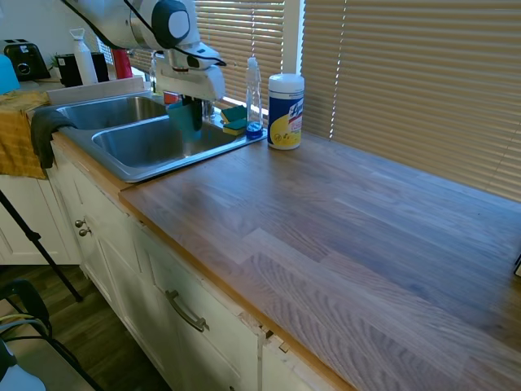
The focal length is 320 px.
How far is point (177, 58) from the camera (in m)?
0.716
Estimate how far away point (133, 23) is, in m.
0.601
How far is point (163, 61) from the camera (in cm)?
78.2
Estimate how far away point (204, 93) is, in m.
0.763
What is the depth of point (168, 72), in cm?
79.3
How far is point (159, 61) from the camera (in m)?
0.787
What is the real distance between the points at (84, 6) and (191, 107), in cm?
31.4
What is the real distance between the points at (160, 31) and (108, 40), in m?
0.126
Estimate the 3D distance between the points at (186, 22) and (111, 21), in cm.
14.1
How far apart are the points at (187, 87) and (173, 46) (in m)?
0.150
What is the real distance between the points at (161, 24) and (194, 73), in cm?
15.4
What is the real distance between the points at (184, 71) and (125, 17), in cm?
17.0
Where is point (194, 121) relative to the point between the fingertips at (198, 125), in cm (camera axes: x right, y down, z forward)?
-0.5, -0.6, -2.0
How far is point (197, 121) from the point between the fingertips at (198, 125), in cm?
2.3
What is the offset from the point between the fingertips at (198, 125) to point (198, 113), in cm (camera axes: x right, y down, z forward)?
0.7, -2.4, -3.6
